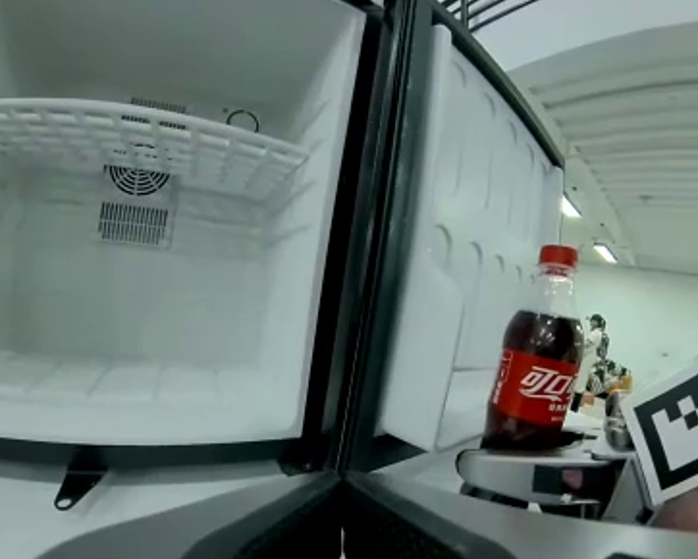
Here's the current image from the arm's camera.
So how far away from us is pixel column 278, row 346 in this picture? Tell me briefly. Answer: Estimated at 11.4 inches.
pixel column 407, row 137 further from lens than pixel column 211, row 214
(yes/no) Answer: no
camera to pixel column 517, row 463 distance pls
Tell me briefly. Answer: Maybe 6.2 inches.
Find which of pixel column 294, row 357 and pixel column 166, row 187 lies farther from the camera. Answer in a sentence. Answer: Pixel column 166, row 187 is the more distant one.
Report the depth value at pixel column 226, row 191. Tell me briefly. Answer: 15.5 inches from the camera.
